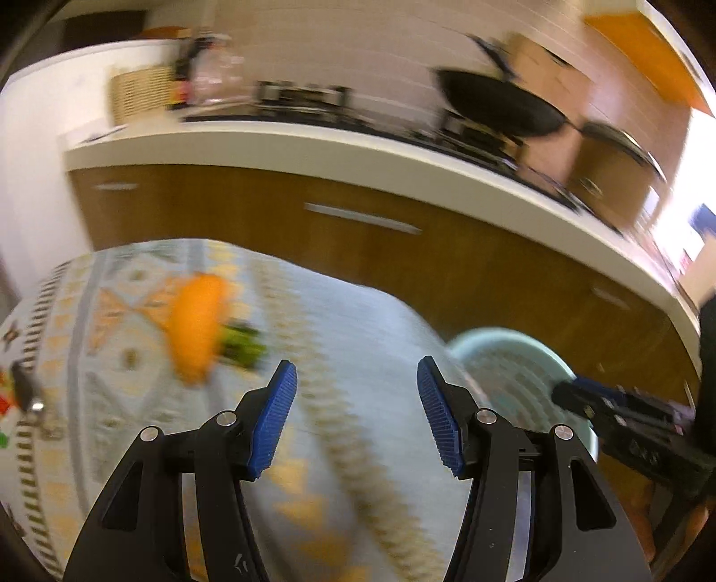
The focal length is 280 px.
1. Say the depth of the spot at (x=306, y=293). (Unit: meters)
0.246
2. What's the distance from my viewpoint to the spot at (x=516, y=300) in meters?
0.415
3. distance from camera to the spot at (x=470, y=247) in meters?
0.365
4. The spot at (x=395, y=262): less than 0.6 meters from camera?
yes
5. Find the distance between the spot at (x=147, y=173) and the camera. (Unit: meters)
0.324
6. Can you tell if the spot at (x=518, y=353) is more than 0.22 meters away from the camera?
yes
